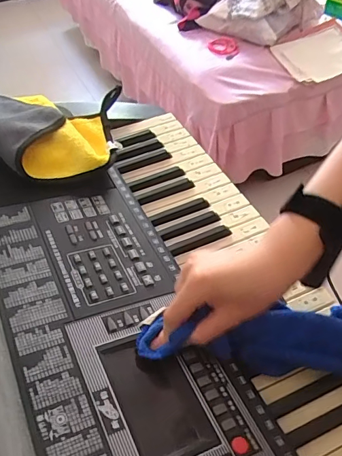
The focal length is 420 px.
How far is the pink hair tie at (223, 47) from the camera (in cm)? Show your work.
Edge pixels: (207, 44), (239, 50)
Physical span ≈ 10.9 cm
Span in the image = √((239 - 207)² + (50 - 44)²) = 33 px
Distance from the camera = focal length × physical span / span in the image = 420 × 10.9 / 33 = 138.7 cm
